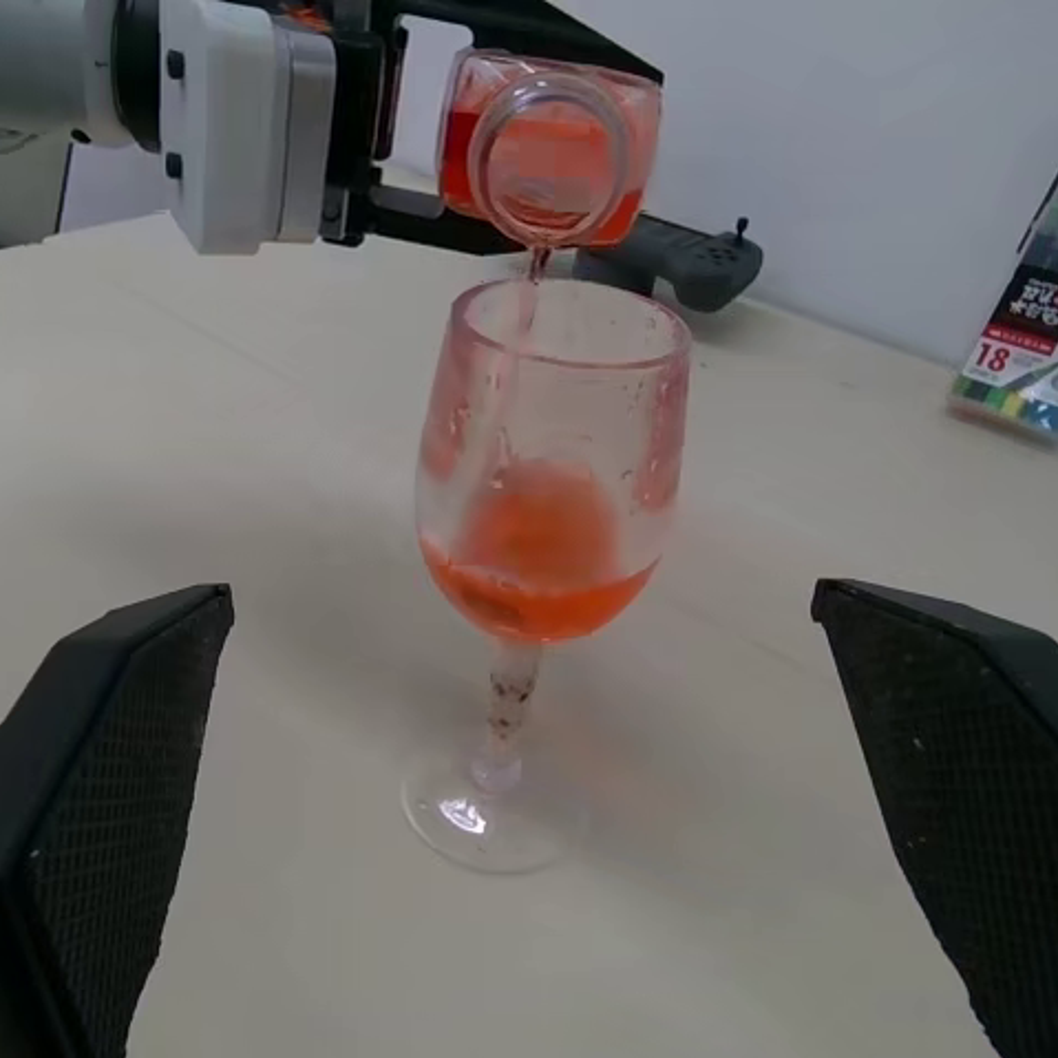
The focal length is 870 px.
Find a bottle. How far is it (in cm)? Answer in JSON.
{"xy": [553, 149], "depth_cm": 21.6}
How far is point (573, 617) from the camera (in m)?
0.231
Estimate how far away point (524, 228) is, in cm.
22.8
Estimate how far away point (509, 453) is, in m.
0.210
